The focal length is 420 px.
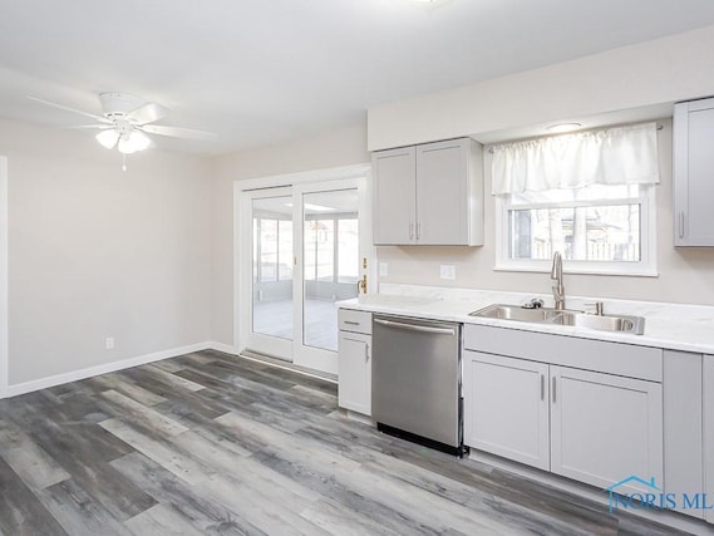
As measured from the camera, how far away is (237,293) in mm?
5050

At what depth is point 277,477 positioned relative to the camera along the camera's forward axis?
8.08 ft

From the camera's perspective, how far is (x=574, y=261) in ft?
9.88

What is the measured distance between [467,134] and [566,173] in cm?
72

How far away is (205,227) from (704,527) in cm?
512

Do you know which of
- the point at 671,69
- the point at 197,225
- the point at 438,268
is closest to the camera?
the point at 671,69

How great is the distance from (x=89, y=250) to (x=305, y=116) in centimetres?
258

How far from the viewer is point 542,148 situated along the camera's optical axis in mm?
3035

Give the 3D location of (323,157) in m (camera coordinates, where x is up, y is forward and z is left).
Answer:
(1.11, 4.22, 0.34)

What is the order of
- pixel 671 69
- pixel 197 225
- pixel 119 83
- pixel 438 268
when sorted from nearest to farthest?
pixel 671 69, pixel 119 83, pixel 438 268, pixel 197 225

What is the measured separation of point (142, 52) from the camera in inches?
95.5

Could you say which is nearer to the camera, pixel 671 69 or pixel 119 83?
pixel 671 69

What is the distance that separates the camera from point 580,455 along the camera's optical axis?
231 centimetres

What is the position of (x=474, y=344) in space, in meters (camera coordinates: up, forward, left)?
(-0.48, 2.66, -0.73)

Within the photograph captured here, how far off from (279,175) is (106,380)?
8.99 ft

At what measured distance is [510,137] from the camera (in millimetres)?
3071

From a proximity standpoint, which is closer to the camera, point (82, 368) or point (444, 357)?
point (444, 357)

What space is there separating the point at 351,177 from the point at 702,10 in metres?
2.60

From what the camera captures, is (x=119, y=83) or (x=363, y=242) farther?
(x=363, y=242)

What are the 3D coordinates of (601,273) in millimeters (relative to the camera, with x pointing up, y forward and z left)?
(-32, 2860, -1616)

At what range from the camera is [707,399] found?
1985 mm

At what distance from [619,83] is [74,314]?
191 inches

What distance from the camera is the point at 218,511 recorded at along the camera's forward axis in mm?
2150
